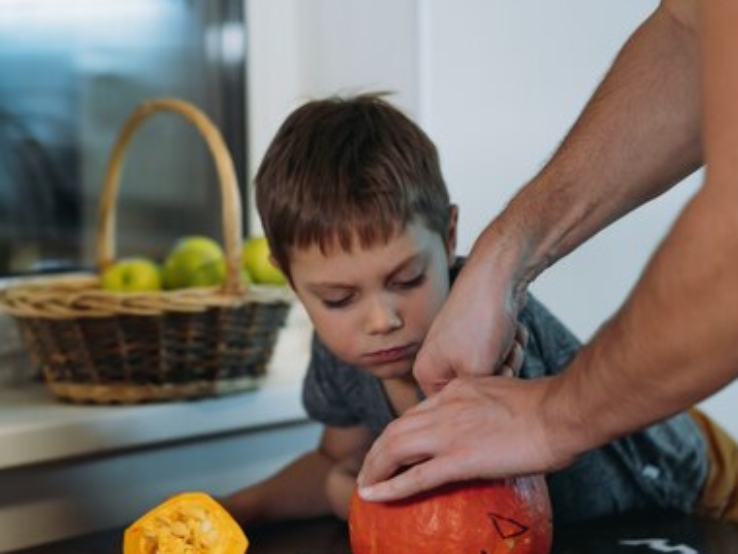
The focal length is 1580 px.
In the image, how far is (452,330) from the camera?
139 cm

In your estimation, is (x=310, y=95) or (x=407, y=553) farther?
(x=310, y=95)

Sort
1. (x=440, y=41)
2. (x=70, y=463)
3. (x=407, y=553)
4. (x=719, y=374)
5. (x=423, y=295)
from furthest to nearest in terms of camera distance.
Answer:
1. (x=440, y=41)
2. (x=70, y=463)
3. (x=423, y=295)
4. (x=407, y=553)
5. (x=719, y=374)

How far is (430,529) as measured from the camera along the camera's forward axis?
1218 mm

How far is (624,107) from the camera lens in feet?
4.44

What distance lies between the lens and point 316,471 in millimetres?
1767

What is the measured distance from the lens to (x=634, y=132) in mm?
1357

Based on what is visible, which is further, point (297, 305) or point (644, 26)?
point (297, 305)

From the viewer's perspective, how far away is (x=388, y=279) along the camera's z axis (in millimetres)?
1661

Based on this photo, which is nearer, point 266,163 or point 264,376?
point 266,163

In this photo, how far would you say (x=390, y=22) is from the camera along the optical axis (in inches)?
95.2

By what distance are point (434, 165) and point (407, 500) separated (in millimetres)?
570

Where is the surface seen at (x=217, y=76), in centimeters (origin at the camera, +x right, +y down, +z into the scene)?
(-24, -32, 251)

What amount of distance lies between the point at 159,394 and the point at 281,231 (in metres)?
0.41

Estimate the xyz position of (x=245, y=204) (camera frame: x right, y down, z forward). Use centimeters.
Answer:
(-20, -12, 249)

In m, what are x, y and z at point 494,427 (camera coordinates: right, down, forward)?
(0.09, 0.11, 1.18)

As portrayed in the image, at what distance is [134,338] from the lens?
1944 mm

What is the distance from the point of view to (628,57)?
53.6 inches

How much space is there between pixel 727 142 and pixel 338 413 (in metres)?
1.02

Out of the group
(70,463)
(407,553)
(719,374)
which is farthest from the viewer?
(70,463)

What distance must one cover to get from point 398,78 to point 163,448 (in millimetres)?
692

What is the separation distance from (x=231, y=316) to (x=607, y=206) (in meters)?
0.70

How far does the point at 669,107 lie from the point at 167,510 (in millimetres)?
559
